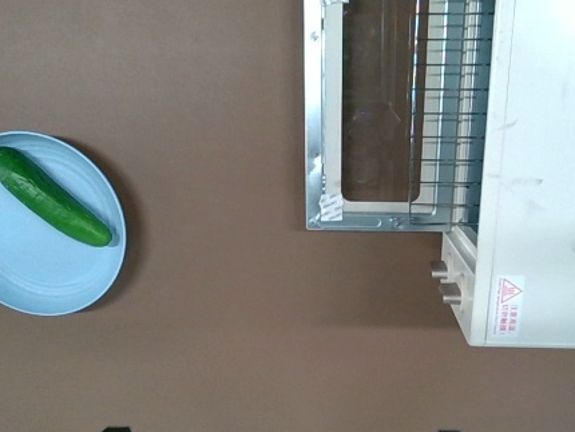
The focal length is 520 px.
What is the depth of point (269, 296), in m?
0.656
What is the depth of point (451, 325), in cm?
65.8
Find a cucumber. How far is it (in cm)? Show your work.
Location: (50, 195)
Edge pixels: (36, 214), (61, 186)
Span in the image = √((61 − 36)² + (214 − 186)²) = 38 px
True span ≈ 4.2 cm
Distance = focal length × true span ÷ span in the image = 520 × 4.2 ÷ 38 = 57.5 cm
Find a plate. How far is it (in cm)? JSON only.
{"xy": [32, 224], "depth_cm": 63.3}
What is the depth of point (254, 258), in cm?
64.3
